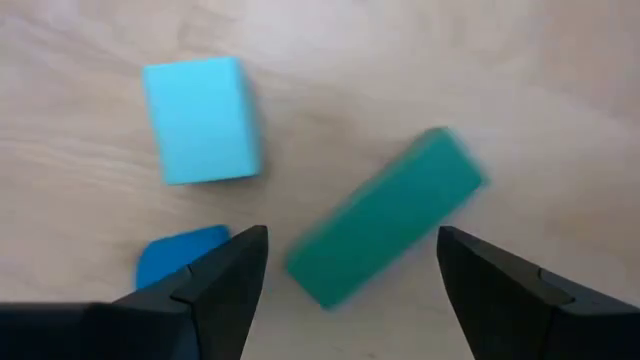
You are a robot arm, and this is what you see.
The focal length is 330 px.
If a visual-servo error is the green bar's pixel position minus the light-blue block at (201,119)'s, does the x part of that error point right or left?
right

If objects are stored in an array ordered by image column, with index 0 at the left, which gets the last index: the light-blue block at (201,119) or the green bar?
the green bar

